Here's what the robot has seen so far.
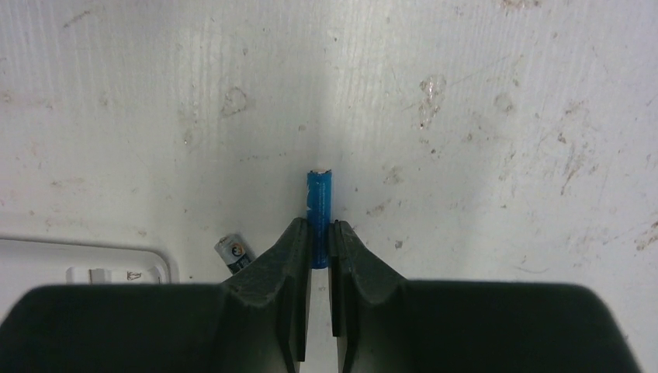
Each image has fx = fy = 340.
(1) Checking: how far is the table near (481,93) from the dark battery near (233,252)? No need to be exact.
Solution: Somewhere around 12 centimetres.
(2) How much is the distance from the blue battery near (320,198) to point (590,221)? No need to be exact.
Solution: Around 13 centimetres, point to point.
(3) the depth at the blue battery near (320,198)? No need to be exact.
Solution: It's 14 centimetres away.
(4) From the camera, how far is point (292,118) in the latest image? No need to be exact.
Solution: Estimated at 14 centimetres.
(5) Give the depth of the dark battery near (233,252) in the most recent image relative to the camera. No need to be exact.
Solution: Estimated at 14 centimetres.
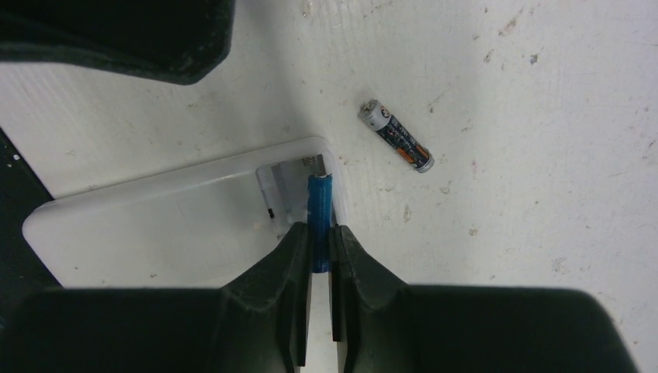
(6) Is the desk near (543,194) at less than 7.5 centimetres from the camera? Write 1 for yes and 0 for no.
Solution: 0
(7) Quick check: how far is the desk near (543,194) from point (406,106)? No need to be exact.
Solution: 10 centimetres or so.
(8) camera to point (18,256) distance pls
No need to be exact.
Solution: Depth: 16 centimetres.
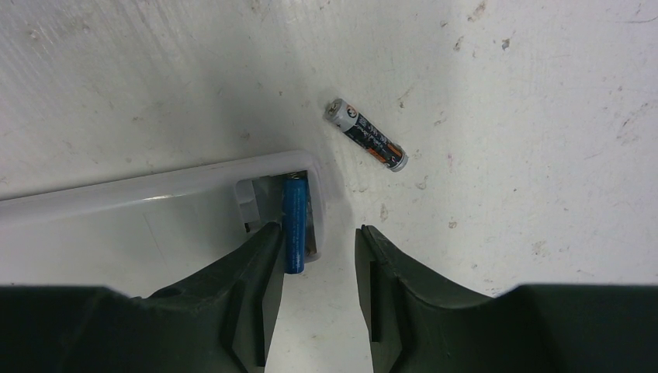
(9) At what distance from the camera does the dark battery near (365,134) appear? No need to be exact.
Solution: It's roughly 14 centimetres from the lens.
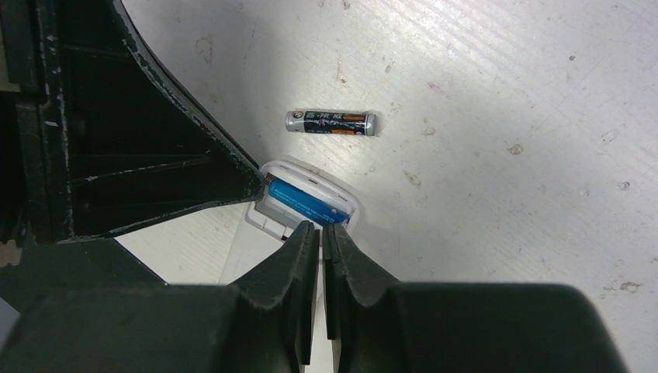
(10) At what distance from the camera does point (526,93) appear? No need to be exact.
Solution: Approximately 14 centimetres.
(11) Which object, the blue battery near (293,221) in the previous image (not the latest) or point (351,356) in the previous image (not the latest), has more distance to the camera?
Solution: Point (351,356) in the previous image (not the latest), it's more distant.
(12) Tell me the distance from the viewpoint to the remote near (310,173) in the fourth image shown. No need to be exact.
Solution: Around 17 centimetres.
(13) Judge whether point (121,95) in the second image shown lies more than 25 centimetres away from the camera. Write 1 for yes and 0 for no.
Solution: 0
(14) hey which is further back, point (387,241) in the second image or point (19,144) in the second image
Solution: That's point (387,241) in the second image.
